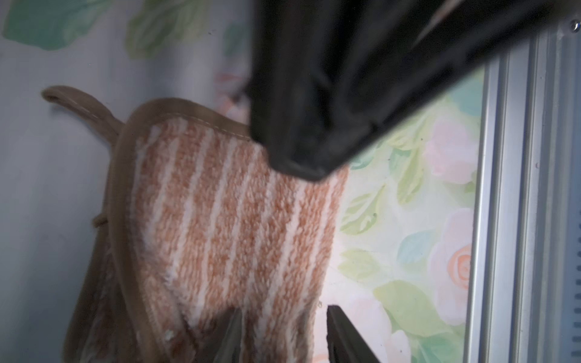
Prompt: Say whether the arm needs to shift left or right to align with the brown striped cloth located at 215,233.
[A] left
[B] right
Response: [A]

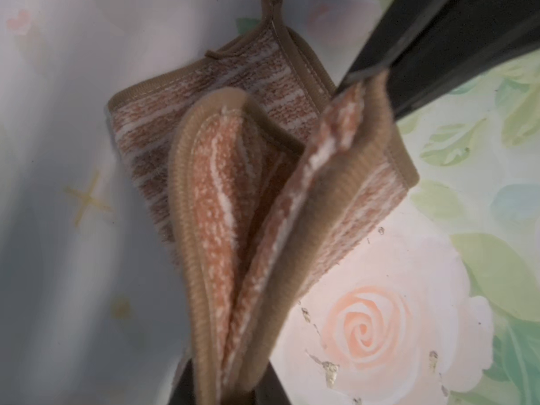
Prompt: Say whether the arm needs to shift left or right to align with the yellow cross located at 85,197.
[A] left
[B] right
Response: [A]

